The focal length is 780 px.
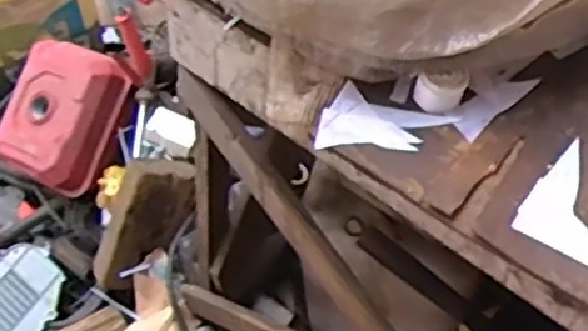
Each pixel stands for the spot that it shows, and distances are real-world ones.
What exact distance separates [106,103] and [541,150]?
2.877 ft

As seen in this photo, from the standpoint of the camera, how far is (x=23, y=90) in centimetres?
128.5

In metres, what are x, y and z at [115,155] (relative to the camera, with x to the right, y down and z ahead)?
(-0.298, -0.017, 1.314)

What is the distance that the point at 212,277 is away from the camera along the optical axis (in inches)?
42.96

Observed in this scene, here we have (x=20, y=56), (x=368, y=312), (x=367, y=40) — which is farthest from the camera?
(x=20, y=56)

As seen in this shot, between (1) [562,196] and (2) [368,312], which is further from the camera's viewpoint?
(2) [368,312]

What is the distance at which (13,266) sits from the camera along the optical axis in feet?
4.15

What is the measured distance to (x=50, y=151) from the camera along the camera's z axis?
1.25m

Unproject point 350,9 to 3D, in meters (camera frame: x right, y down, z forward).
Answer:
(0.037, -0.102, 0.507)

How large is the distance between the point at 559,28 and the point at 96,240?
35.28 inches

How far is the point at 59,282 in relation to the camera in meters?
1.25

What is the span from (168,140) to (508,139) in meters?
0.79

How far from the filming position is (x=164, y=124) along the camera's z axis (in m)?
1.27

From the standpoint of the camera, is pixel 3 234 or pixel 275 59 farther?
pixel 3 234

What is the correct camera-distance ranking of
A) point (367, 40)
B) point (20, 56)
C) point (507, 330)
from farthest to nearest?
point (20, 56)
point (507, 330)
point (367, 40)

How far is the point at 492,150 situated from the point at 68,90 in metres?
0.88

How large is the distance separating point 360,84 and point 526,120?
0.12 m

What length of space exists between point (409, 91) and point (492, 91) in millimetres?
62

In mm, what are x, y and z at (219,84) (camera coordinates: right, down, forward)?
(-69, -75, 724)

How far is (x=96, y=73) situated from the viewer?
1257mm

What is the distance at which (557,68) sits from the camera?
603 mm

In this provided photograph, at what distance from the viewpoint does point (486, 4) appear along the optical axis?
52.2cm

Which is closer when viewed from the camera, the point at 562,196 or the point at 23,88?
the point at 562,196
